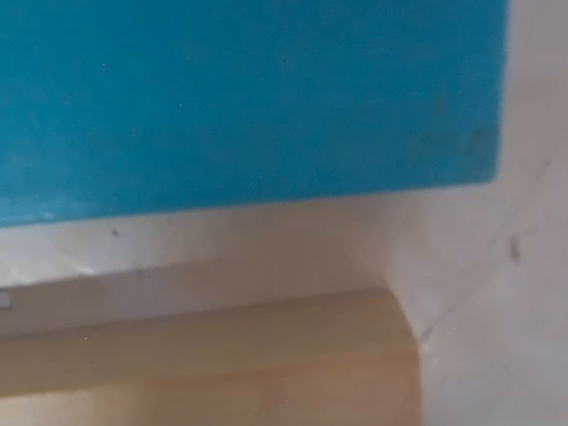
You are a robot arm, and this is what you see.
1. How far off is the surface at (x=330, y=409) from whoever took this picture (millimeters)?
around 74 mm
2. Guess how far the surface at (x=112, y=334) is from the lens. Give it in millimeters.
around 82 mm
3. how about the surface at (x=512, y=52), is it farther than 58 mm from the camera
yes
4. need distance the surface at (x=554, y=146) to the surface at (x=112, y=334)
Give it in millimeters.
around 69 mm
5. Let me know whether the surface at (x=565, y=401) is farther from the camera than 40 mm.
yes
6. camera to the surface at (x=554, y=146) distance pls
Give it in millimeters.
around 80 mm
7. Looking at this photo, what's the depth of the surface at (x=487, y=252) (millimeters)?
around 84 mm
